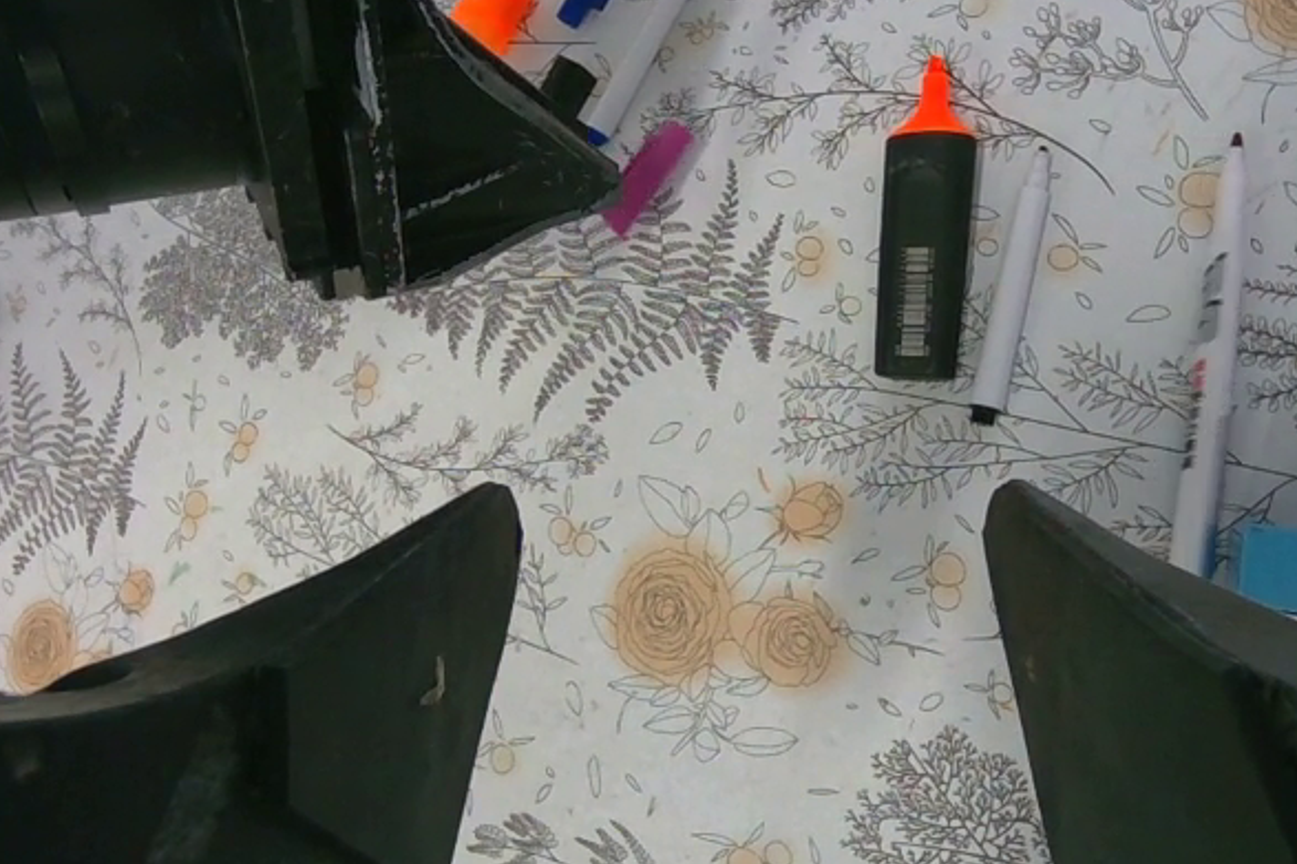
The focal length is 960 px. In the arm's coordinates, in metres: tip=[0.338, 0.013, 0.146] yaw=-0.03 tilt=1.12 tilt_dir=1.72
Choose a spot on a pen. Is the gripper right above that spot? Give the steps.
Pen: pixel (1037, 195)
Spot straight below the gripper: (922, 541)
Offset right in the image ≈ 0.039 m
Offset up in the image ≈ 0.099 m
Image right, in the arm's axes = (cos(yaw), sin(yaw)) = (cos(-0.03), sin(-0.03)) = (1.000, -0.030)
Image up, in the arm's axes = (-sin(yaw), cos(yaw)) = (0.030, 1.000)
Move = offset right · image right + offset up · image up = 0.039 · (1.000, -0.030) + 0.099 · (0.030, 1.000) = (0.042, 0.098) m
New position = tip + move = (0.338, 0.013) + (0.042, 0.098) = (0.380, 0.111) m
Length of the move = √(0.042² + 0.098²) = 0.107 m
Lined up (within 0.02 m)? 0.107 ≥ 0.02, so no
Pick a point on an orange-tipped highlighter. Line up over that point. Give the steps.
Orange-tipped highlighter: pixel (931, 151)
Spot straight below the gripper: (922, 541)
Offset right in the image ≈ 0.011 m
Offset up in the image ≈ 0.113 m
Image right, in the arm's axes = (cos(yaw), sin(yaw)) = (cos(-0.03), sin(-0.03)) = (1.000, -0.030)
Image up, in the arm's axes = (-sin(yaw), cos(yaw)) = (0.030, 1.000)
Move = offset right · image right + offset up · image up = 0.011 · (1.000, -0.030) + 0.113 · (0.030, 1.000) = (0.014, 0.113) m
New position = tip + move = (0.338, 0.013) + (0.014, 0.113) = (0.352, 0.126) m
Length of the move = √(0.014² + 0.113²) = 0.114 m
Already lined up (within 0.02 m)? 0.114 ≥ 0.02, so no
